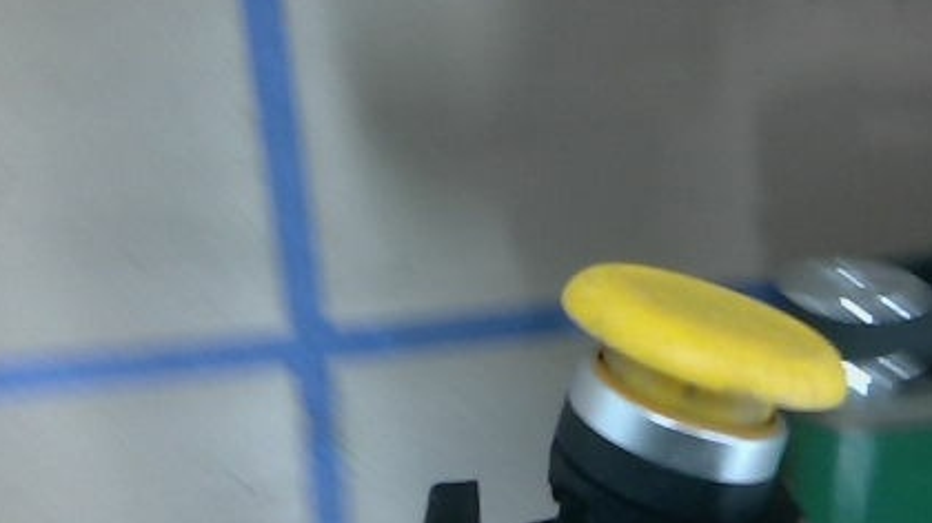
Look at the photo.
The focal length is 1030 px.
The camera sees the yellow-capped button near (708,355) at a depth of 134 mm.
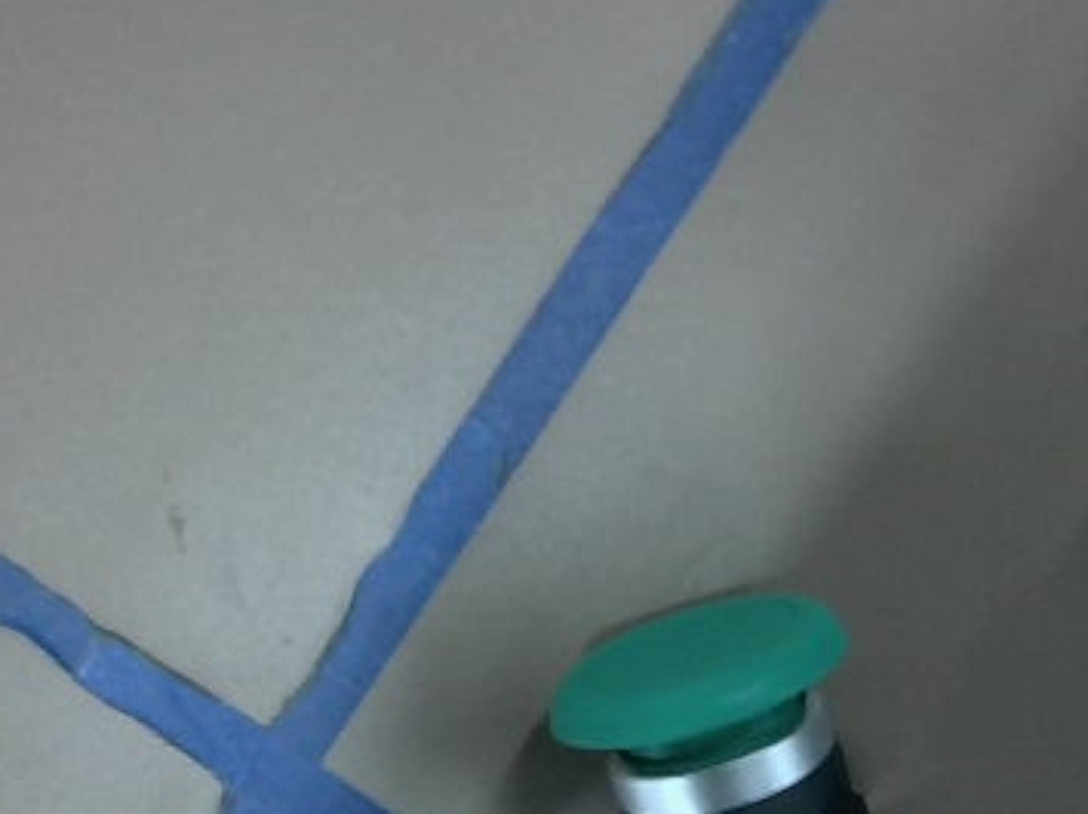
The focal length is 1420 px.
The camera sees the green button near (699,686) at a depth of 168 mm.
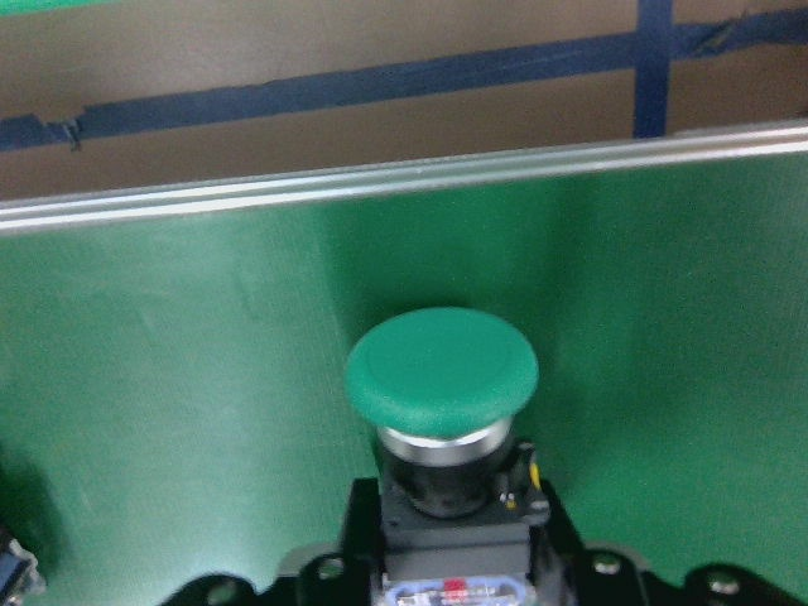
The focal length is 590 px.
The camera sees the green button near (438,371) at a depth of 123 mm.
